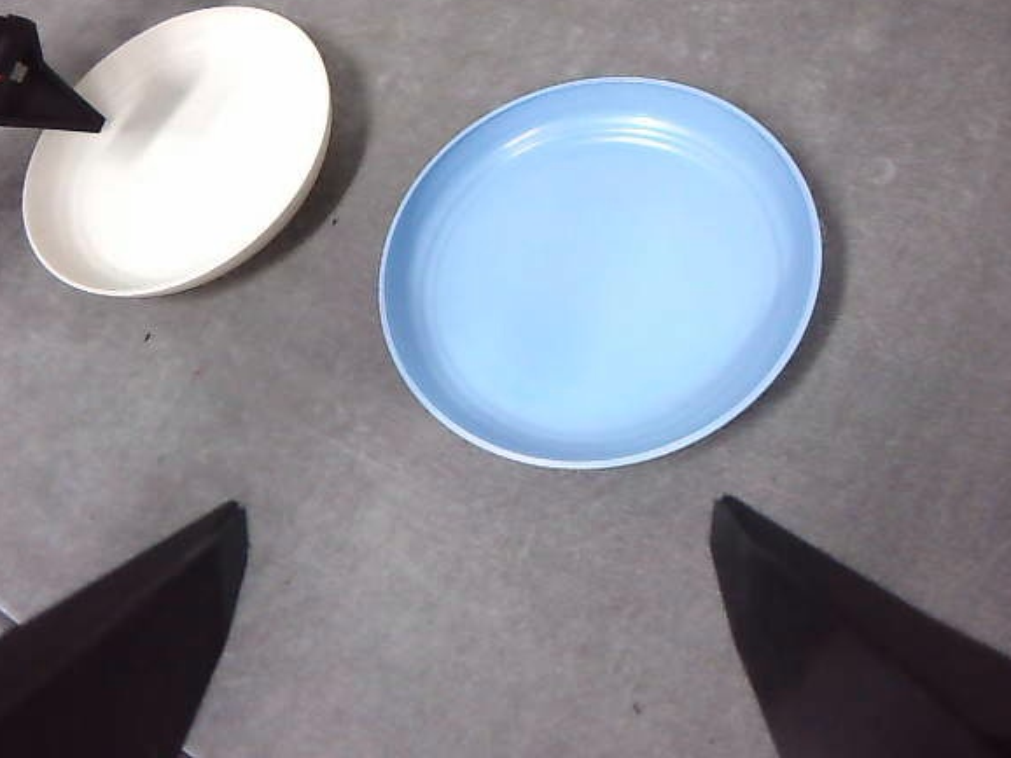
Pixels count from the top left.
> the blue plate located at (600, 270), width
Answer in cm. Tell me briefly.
The blue plate located at (600, 270) is approximately 20 centimetres in width.
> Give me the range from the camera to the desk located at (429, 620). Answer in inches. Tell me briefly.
Measured from the camera, the desk located at (429, 620) is 13 inches away.
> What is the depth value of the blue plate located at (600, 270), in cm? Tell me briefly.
The depth of the blue plate located at (600, 270) is 38 centimetres.
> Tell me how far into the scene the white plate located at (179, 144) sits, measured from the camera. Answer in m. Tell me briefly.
The white plate located at (179, 144) appears at a camera distance of 0.49 metres.
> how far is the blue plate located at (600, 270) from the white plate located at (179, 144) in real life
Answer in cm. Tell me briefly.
The white plate located at (179, 144) and the blue plate located at (600, 270) are 28 centimetres apart.
